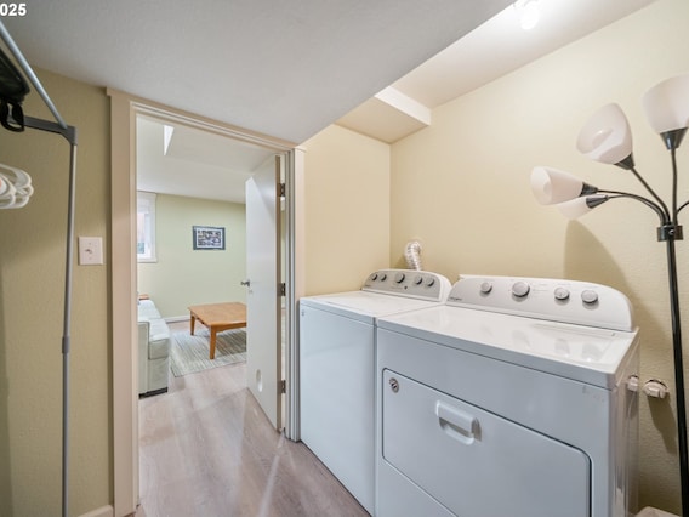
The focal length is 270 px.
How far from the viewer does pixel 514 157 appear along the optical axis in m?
1.51

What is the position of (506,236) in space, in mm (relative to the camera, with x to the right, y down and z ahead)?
(979, -134, 1551)

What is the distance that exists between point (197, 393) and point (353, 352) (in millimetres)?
1933

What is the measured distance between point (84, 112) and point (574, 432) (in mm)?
2014

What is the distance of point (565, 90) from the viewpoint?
1.32 m

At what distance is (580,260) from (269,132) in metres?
1.82

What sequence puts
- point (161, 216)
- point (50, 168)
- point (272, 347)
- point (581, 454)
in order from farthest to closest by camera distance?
1. point (161, 216)
2. point (272, 347)
3. point (50, 168)
4. point (581, 454)

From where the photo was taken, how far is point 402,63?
102cm

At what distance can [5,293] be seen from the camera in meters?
1.08

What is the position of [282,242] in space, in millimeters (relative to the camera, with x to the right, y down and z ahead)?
(-409, -110, 1838)

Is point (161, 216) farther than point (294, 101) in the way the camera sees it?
Yes

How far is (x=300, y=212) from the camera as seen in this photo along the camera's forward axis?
1757 millimetres

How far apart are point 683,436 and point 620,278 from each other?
0.61 metres

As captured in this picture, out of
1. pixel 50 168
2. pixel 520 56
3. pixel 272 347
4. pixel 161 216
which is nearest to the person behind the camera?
pixel 50 168

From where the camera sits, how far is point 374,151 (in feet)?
7.11

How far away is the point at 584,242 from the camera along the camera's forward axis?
1264 mm

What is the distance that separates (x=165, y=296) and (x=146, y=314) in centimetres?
198

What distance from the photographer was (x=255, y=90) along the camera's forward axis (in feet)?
3.94

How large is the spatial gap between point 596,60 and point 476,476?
6.11 feet

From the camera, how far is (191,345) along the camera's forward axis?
3.73 m

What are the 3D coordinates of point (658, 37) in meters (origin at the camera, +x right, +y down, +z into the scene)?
(1.34, -0.94, 1.06)

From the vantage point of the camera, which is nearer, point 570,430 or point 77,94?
point 570,430

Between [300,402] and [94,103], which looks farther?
[300,402]
